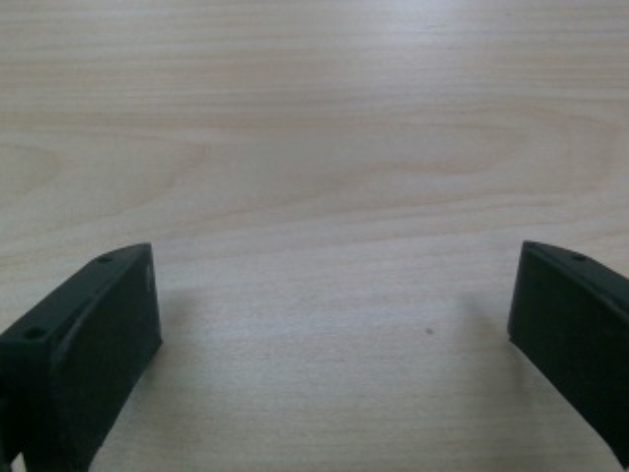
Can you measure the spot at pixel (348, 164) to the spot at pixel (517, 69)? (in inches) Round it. 3 in
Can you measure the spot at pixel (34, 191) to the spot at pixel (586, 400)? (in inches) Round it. 6 in
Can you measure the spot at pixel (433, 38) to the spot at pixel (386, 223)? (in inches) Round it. 3 in
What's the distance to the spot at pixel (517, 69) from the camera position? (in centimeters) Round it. 15 cm
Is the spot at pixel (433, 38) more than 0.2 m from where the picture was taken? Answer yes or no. No
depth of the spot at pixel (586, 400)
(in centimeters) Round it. 7 cm
